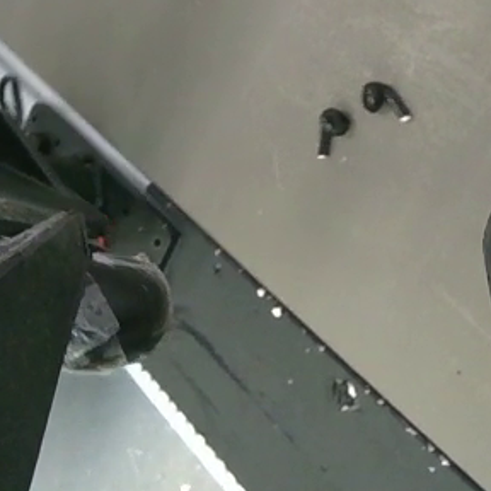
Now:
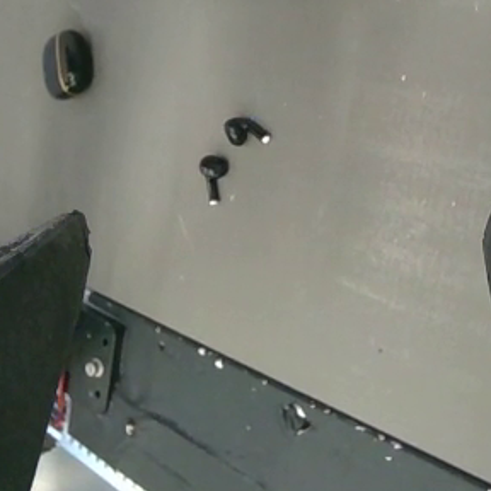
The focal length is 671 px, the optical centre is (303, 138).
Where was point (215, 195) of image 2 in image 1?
[325, 150]
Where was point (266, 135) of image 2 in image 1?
[407, 115]
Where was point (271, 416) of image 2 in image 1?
[319, 382]
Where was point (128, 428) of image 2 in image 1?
[160, 331]
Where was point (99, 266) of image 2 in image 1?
[169, 167]
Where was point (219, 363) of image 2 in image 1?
[276, 311]
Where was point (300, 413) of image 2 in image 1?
[351, 392]
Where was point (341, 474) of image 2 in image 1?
[377, 463]
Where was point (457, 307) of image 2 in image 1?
out of view
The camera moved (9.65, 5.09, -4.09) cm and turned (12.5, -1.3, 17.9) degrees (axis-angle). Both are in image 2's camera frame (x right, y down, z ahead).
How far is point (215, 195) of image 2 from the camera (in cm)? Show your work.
Same point in image 1: (325, 150)
Lens distortion: small
Corrected for the turn = (325, 150) rotated by (-12.5, 1.3, -17.9) degrees = (367, 287)
Parallax in x = 367 - 215 = 152 px
Pixels from centre = 367 - 303 = 64 px
Depth = (focal length * move right - pixels from centre * move ahead) / parallax = (671 * 9.65 - 64 * (-4.09)) / 152 = (6475.15 - (-261.76)) / 152 = 6736.91 / 152 = 44.3 cm
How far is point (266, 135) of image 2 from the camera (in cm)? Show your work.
Same point in image 1: (407, 115)
Lens distortion: small
Corrected for the turn = (407, 115) rotated by (-12.5, 1.3, -17.9) degrees = (434, 226)
Parallax in x = 434 - 266 = 168 px
Pixels from centre = 434 - 303 = 131 px
Depth = (focal length * move right - pixels from centre * move ahead) / parallax = (671 * 9.65 - 131 * (-4.09)) / 168 = (6475.15 - (-535.79)) / 168 = 7010.94 / 168 = 41.7 cm
